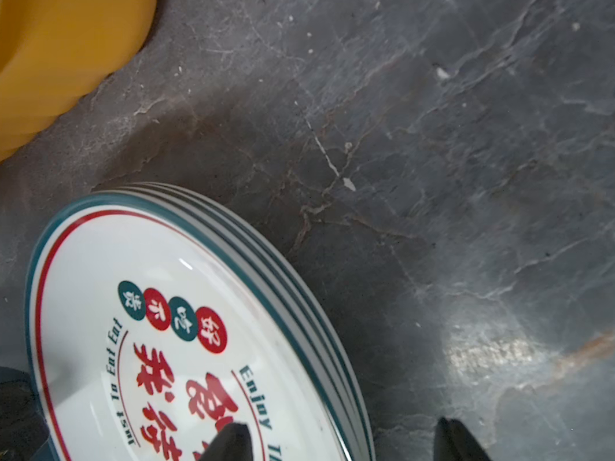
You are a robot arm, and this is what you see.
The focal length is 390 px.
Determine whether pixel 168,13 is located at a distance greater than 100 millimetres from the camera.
yes
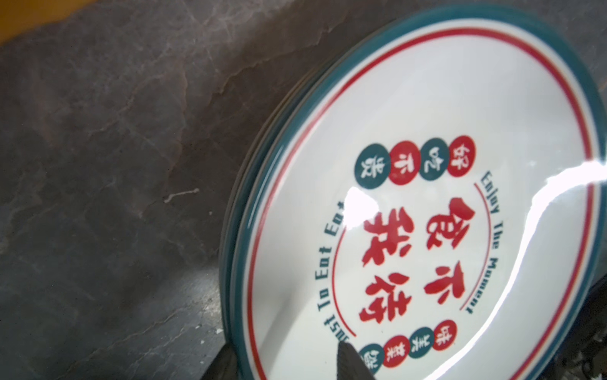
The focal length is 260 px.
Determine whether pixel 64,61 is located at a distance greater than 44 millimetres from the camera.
yes
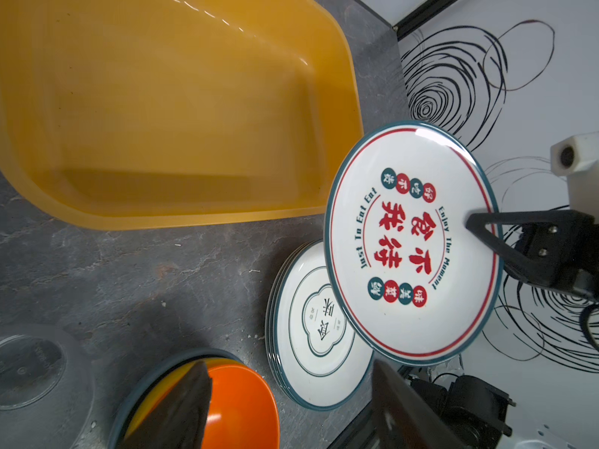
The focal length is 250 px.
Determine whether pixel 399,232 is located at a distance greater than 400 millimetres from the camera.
no
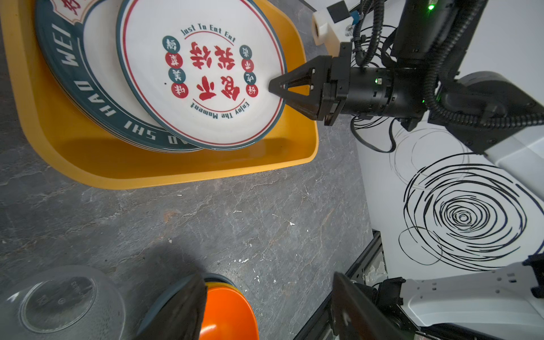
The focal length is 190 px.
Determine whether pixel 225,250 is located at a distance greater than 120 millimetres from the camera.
yes
